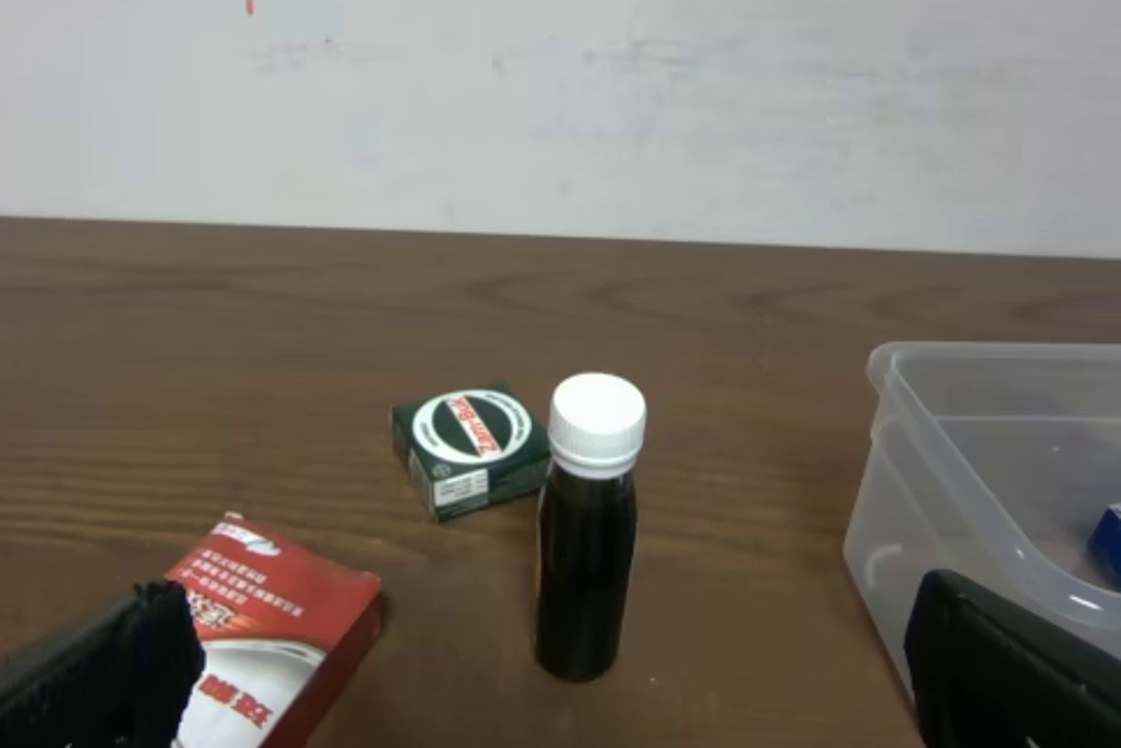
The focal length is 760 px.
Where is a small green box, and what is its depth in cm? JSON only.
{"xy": [469, 440], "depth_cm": 34.9}
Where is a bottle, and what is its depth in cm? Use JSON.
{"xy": [599, 412], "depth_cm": 22.9}
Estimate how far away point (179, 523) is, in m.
0.33
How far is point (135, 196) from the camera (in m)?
0.61
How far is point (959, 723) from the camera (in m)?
0.09
